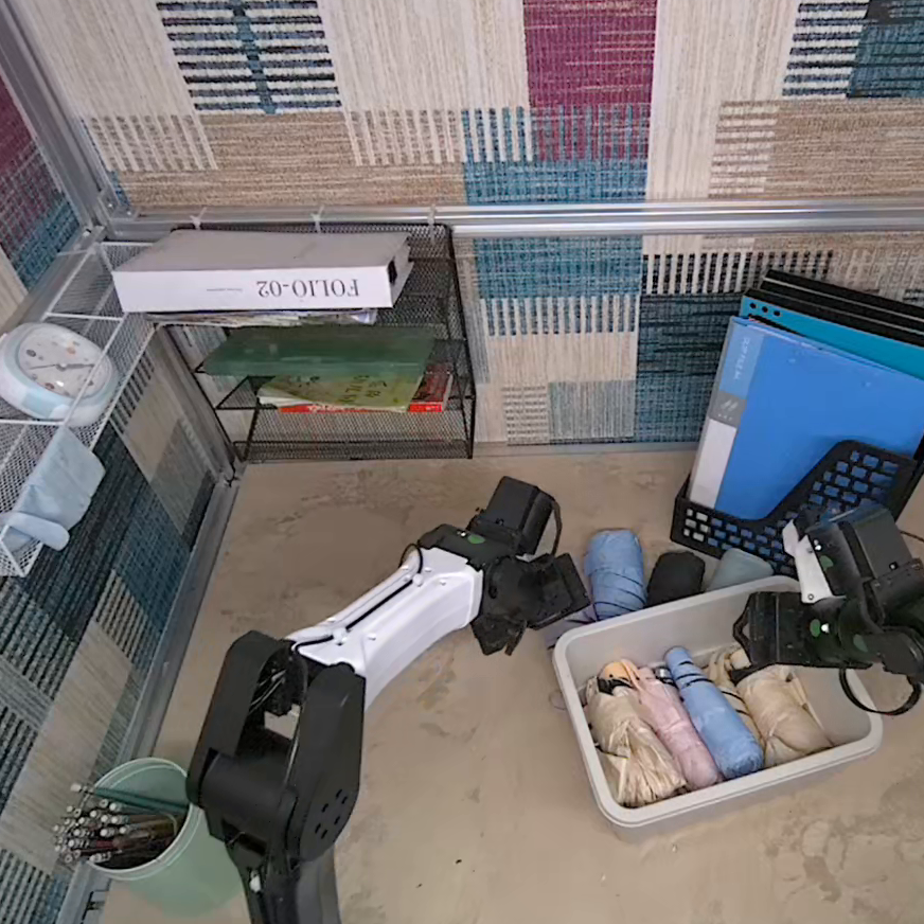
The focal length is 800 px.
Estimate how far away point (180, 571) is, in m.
1.15
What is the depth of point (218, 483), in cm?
126.4
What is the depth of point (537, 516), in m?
0.78
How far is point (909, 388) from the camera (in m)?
0.87
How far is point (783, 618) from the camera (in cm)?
71.9
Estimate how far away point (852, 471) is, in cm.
88.2
